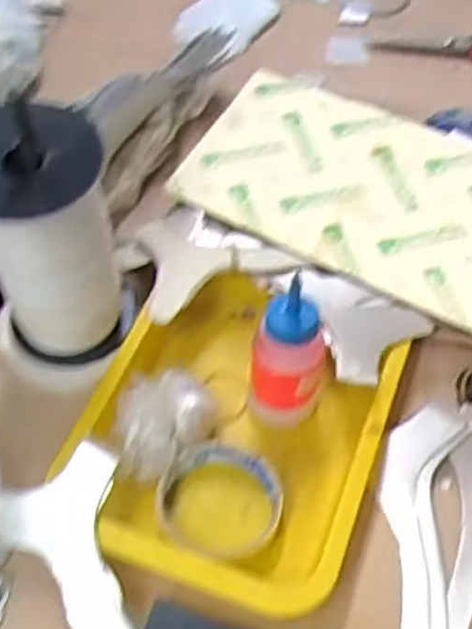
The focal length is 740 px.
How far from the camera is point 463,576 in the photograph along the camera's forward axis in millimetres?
474

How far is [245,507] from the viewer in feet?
1.650

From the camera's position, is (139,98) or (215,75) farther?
(215,75)

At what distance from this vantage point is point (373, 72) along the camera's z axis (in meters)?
0.764

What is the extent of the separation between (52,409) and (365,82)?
1.449ft

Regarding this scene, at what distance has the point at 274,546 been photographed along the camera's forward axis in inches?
18.76

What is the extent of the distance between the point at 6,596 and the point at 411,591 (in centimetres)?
26.3

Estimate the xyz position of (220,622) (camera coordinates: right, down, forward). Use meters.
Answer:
(-0.009, 0.189, 0.436)

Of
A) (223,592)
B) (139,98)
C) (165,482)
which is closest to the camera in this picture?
(223,592)

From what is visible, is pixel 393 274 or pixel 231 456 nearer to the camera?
pixel 231 456

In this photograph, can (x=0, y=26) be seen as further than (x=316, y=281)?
Yes

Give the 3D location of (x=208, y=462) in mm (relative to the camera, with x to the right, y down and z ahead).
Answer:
(-19, 104, 512)

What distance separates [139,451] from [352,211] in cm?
26.8

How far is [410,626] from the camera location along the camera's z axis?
1.494ft

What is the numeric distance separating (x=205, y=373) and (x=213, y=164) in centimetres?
18.2

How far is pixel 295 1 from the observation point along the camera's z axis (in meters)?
0.838

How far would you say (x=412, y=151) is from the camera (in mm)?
649

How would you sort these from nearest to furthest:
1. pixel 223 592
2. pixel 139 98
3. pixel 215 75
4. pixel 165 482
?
pixel 223 592 → pixel 165 482 → pixel 139 98 → pixel 215 75

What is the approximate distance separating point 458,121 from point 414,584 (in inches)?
16.34

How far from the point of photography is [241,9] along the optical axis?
2.706 ft

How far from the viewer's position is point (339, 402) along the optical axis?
1.771 feet

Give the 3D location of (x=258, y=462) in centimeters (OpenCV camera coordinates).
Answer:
(1.6, 10.3, 50.6)

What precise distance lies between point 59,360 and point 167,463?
0.129 m
